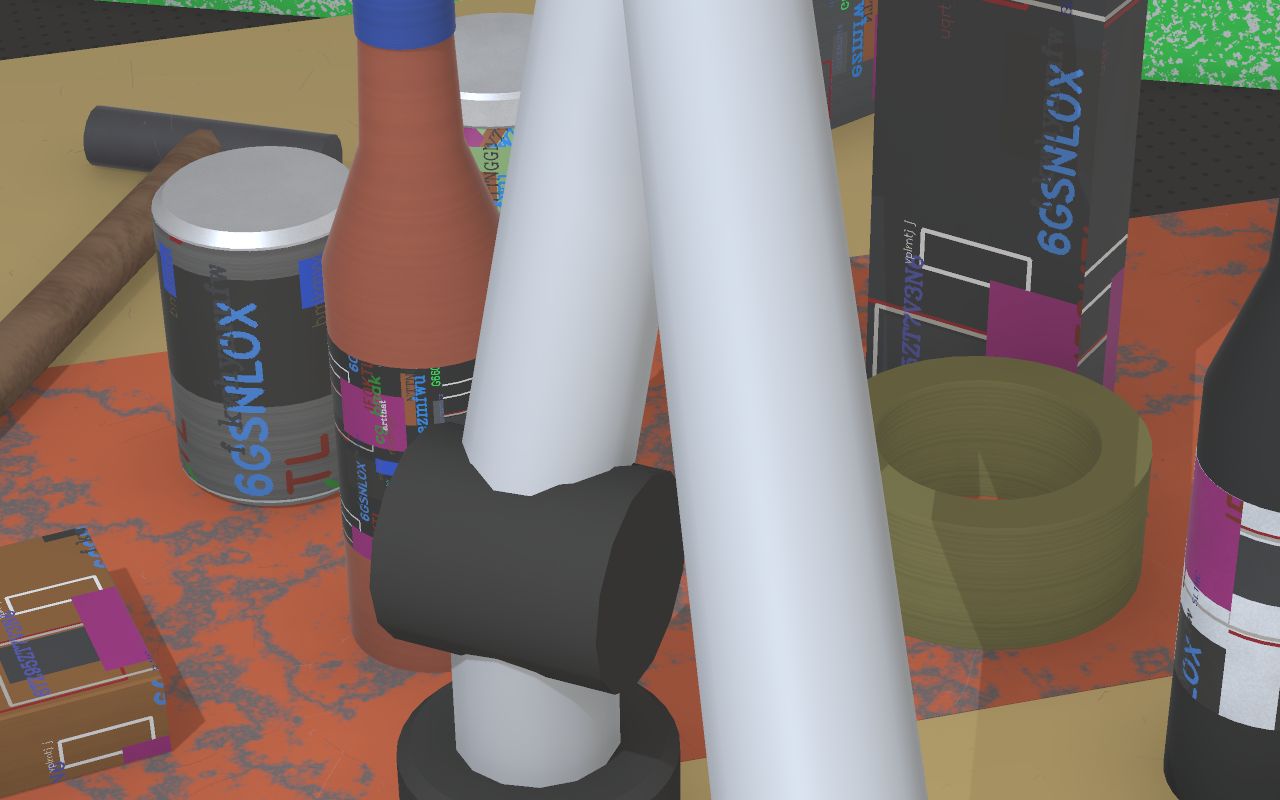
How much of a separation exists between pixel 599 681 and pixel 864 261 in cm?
41.6

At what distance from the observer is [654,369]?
1084 mm

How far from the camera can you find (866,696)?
2.064ft

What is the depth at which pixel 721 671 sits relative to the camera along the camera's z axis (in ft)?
2.10

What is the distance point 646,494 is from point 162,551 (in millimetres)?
266

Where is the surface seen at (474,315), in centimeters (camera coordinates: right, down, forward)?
(-5.0, -2.6, 85.8)

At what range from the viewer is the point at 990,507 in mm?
912

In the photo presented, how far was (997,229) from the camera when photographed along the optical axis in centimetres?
100.3

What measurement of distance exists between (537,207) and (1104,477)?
251 millimetres

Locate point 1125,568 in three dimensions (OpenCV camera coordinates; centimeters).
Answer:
(16.1, 5.6, 93.7)

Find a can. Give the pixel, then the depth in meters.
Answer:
[250, 320], 0.962 meters

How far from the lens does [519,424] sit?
77.5 centimetres

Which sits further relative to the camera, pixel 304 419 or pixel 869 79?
pixel 869 79

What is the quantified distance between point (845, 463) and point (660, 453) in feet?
1.25

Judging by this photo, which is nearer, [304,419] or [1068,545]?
[1068,545]

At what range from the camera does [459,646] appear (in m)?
0.79

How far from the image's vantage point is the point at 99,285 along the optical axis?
1.11m

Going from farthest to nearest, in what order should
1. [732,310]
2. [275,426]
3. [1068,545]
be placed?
[275,426]
[1068,545]
[732,310]
